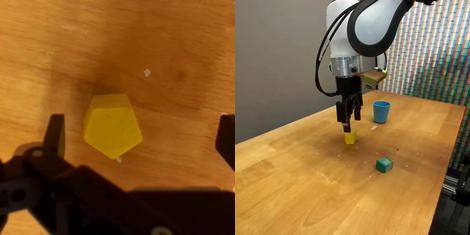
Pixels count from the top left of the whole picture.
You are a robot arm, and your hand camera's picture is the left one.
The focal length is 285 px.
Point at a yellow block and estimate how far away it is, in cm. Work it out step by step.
Location: (113, 128)
Opposite edges: (83, 135), (135, 116)
Span in pixels = sqrt((135 - 83)^2 + (135 - 116)^2) = 55 px
True span ≈ 3.6 cm
Depth = focal length * true span / span in pixels = 285 * 3.6 / 55 = 18.7 cm
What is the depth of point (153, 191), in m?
0.097
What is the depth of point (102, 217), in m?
0.077
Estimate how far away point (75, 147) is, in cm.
23.1
